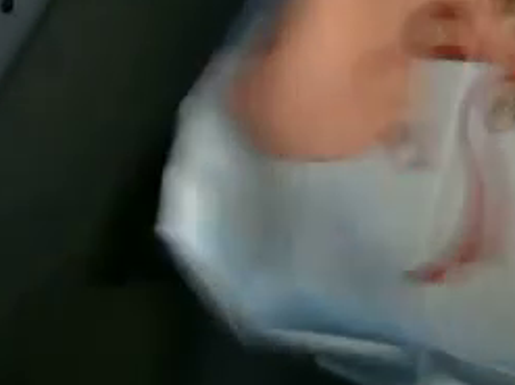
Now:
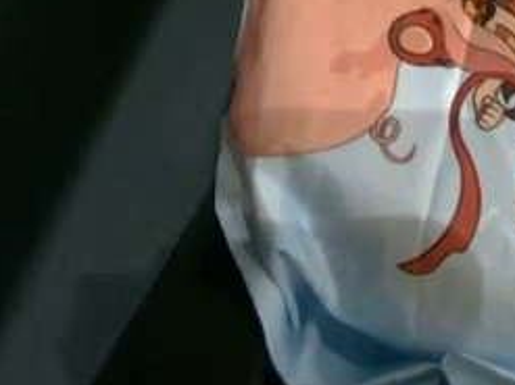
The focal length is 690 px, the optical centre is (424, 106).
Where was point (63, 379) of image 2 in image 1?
out of view
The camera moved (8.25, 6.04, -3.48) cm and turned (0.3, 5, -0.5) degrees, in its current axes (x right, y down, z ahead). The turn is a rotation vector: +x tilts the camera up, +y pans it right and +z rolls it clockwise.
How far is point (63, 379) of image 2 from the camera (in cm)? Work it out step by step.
Match in image 1: out of view, so can't triangulate
Depth by eye ≈ 18.0 cm
